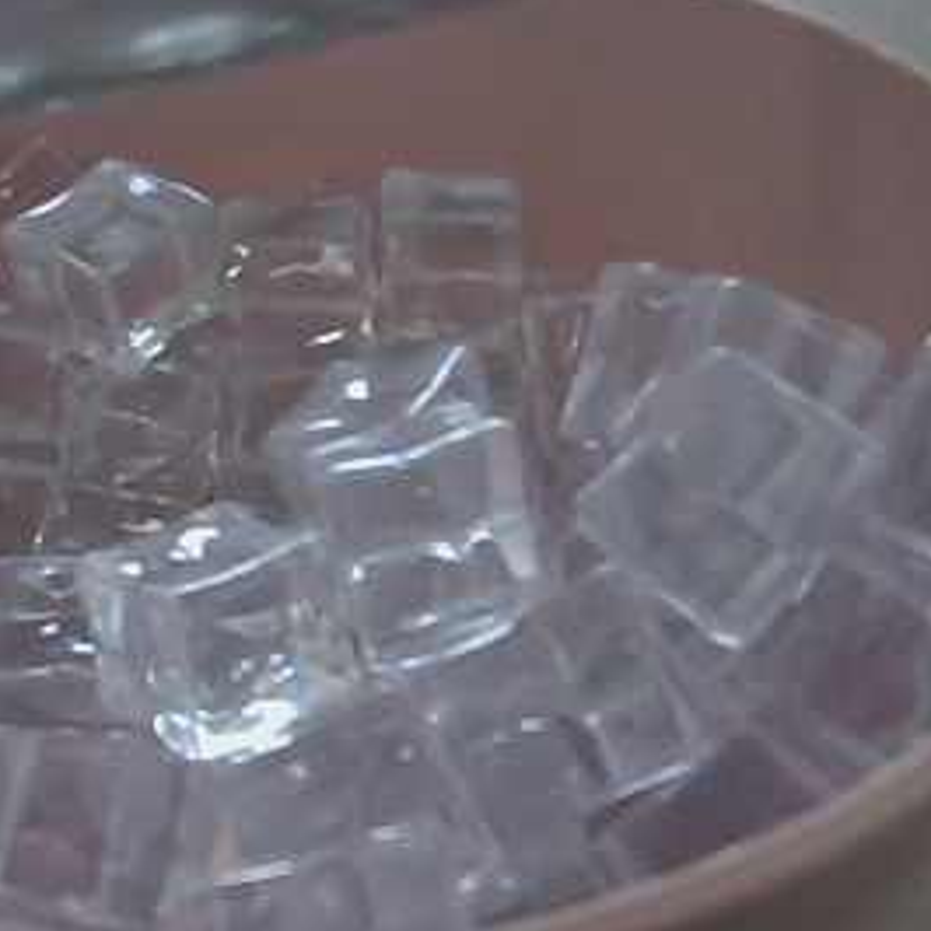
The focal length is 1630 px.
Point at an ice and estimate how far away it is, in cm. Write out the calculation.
Position in the image: (229, 586)
Edge pixels: (100, 668), (322, 603)
Apparent size = √((322 - 100)² + (668 - 603)²) = 231 px
Physical size ≈ 2.5 cm
Depth = focal length × physical size / apparent size = 1630 × 2.5 / 231 = 17.6 cm
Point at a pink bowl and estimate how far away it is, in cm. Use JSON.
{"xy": [687, 124], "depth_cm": 24.4}
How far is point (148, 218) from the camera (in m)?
0.25
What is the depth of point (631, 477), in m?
0.18
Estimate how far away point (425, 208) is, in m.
0.26
